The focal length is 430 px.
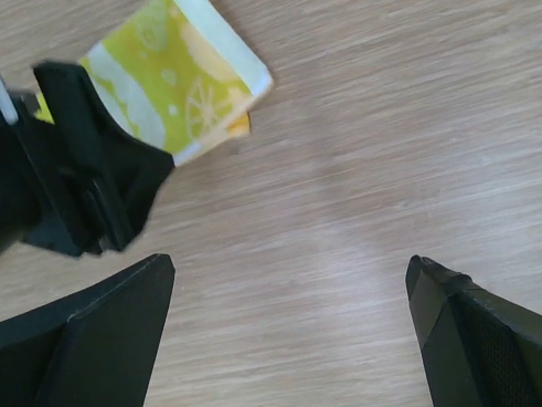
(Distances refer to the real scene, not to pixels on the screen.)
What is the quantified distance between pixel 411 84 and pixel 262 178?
0.132 metres

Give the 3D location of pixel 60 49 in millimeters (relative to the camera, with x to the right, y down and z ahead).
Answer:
(-178, -130, 377)

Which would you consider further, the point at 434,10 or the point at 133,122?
the point at 133,122

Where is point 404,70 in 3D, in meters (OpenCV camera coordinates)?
(0.097, -0.097, 0.311)

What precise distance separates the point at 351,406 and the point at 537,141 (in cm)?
24.7

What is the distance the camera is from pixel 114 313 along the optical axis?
10.6 centimetres

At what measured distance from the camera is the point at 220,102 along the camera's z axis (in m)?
0.335

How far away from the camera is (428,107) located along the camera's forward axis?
30.9 cm

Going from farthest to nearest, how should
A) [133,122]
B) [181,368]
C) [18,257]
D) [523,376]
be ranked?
[18,257] → [181,368] → [133,122] → [523,376]

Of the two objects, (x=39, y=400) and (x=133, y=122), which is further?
(x=133, y=122)

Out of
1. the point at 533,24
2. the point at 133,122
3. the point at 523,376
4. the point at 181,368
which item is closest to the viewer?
the point at 523,376

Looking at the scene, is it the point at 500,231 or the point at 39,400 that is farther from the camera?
the point at 500,231

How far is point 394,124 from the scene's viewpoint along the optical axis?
12.43 inches

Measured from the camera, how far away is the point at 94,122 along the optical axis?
20.9 centimetres

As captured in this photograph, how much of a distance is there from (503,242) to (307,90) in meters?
0.184

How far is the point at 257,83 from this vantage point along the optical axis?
326 millimetres

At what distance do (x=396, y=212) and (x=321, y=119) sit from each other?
9.0 centimetres

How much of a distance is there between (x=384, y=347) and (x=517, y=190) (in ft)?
0.504

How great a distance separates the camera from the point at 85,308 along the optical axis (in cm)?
9.8

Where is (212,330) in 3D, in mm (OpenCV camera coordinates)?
(-49, 107, 366)

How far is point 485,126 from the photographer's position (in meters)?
0.300

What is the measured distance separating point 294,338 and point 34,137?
243mm

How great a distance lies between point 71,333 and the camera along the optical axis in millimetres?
87
